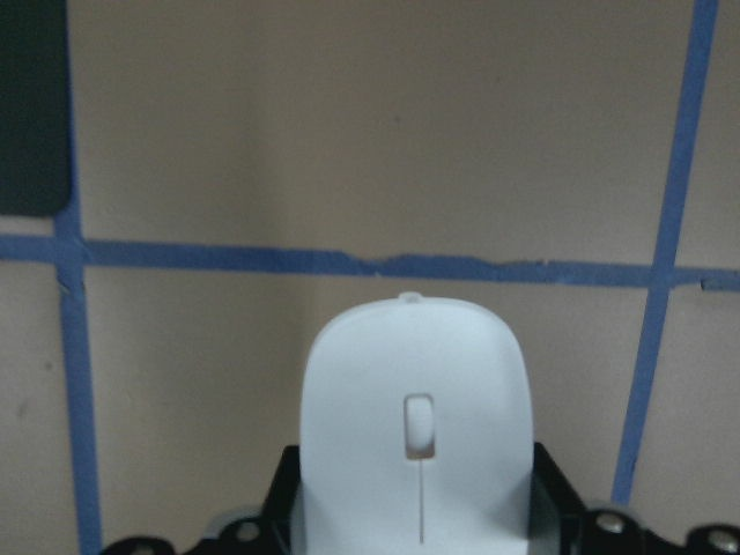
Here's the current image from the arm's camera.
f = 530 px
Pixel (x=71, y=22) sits 7.0 inches from the camera.
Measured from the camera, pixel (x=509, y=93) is 7.8 inches away.
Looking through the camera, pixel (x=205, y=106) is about 7.4 inches away.
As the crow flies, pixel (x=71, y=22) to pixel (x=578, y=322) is 8.6 inches.
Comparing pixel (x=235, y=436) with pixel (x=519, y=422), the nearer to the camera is pixel (x=519, y=422).
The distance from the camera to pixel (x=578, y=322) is 8.8 inches.
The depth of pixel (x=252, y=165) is 7.7 inches.
